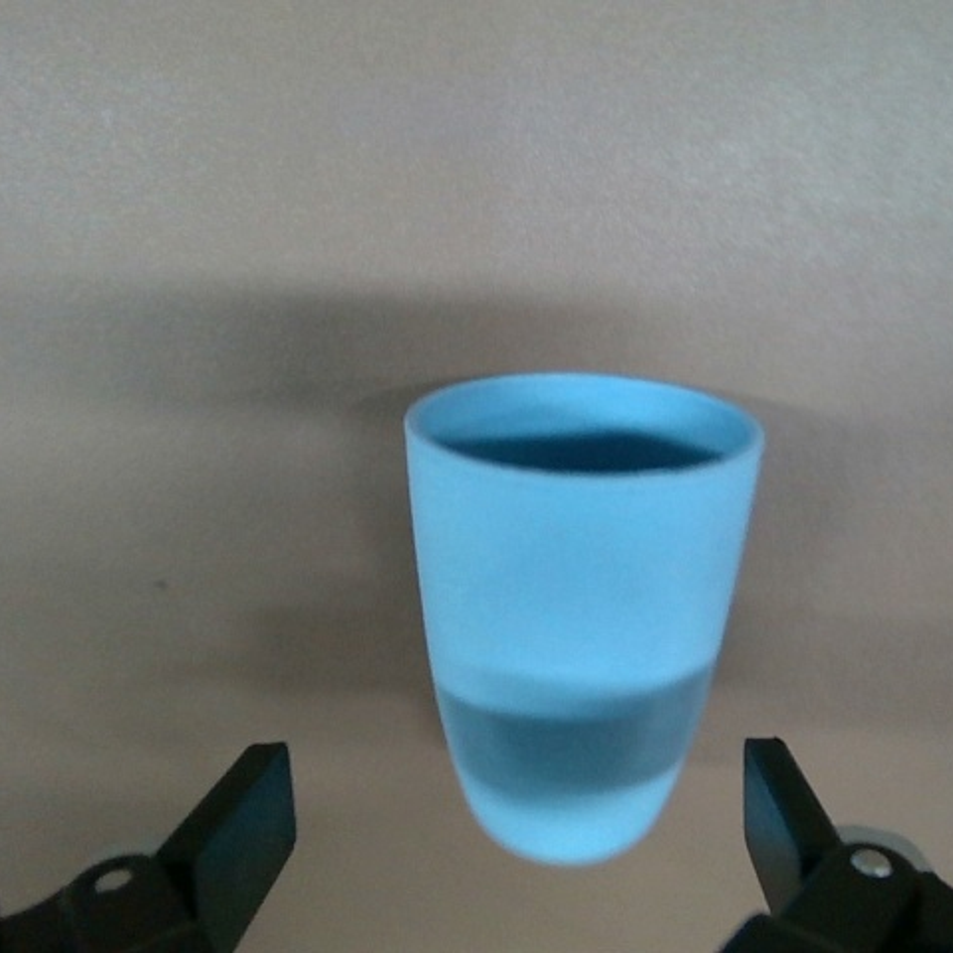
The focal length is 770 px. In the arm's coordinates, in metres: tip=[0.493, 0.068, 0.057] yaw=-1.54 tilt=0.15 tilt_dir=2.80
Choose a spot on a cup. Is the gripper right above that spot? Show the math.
Cup: at (584, 596)
Where the gripper would land: (524, 737)
Error right in the image ≈ 0.014 m
Error up in the image ≈ 0.037 m
Image right, in the arm's axes = (cos(yaw), sin(yaw)) = (cos(-1.54), sin(-1.54)) = (0.031, -1.000)
Image up, in the arm's axes = (-sin(yaw), cos(yaw)) = (1.000, 0.031)
Move = error right * image right + error up * image up = 0.014 * (0.031, -1.000) + 0.037 * (1.000, 0.031) = (0.037, -0.013) m
New position = tip + move = (0.493, 0.068) + (0.037, -0.013) = (0.530, 0.055) m
Distance to move = sqrt(0.037^2 + (-0.013)^2) = 0.039 m
Lined up (within 0.02 m)? 0.039 >= 0.02, so no
